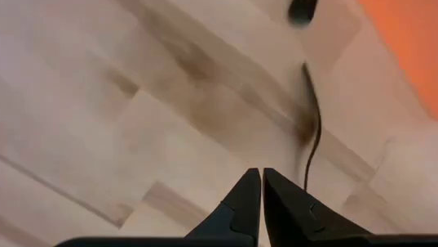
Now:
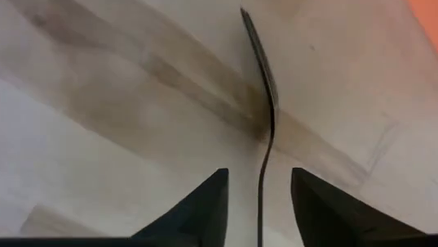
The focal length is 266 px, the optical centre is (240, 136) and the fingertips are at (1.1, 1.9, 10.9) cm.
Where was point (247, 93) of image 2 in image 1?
[299, 114]
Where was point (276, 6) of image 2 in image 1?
[323, 63]
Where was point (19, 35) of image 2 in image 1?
[167, 69]
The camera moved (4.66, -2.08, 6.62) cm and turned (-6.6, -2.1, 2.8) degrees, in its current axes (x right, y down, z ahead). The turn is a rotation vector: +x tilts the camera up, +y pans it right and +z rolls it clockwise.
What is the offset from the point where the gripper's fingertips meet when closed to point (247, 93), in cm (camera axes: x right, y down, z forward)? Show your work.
Same point in image 1: (299, 114)
Lens distortion: small
Corrected for the turn = (299, 114) rotated by (6.6, 2.1, -2.8) degrees = (308, 79)
Shift in x = 308 - 247 = 61 px
Pixels from centre = 308 - 240 = 68 px
Depth = (focal length * move right - pixels from centre * move ahead) / shift = (266 * 4.66 - 68 * 6.62) / 61 = (1239.56 - 450.16) / 61 = 789.4 / 61 = 12.9 cm
Right of the camera = (x - centre x) * depth / focal length = (247 - 240) * 12.9 / 266 = 0.3 cm
Down from the camera = (y - centre y) * depth / focal length = (93 - 136) * 12.9 / 266 = -2.1 cm
Offset = (right, down, depth) - fingertips = (0.3, -2.1, 12.9) - (1.1, 1.9, 10.9) = (-0.8, -4.0, 2.0) cm
Would the fingertips close on that exact spot? no
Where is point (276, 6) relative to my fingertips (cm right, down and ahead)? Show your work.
Same point in image 1: (323, 63)
Lens distortion: small
Corrected for the turn = (323, 63) rotated by (6.6, 2.1, -2.8) degrees = (333, 23)
Shift in x = 333 - 276 = 57 px
Pixels from centre = 333 - 240 = 93 px
Depth = (focal length * move right - pixels from centre * move ahead) / shift = (266 * 4.66 - 93 * 6.62) / 57 = (1239.56 - 615.66) / 57 = 623.9 / 57 = 10.9 cm
Right of the camera = (x - centre x) * depth / focal length = (276 - 240) * 10.9 / 266 = 1.5 cm
Down from the camera = (y - centre y) * depth / focal length = (6 - 136) * 10.9 / 266 = -5.3 cm
Offset = (right, down, depth) - fingertips = (1.5, -5.3, 10.9) - (1.1, 1.9, 10.9) = (0.4, -7.2, 0.0) cm
Would the fingertips close on that exact spot? no
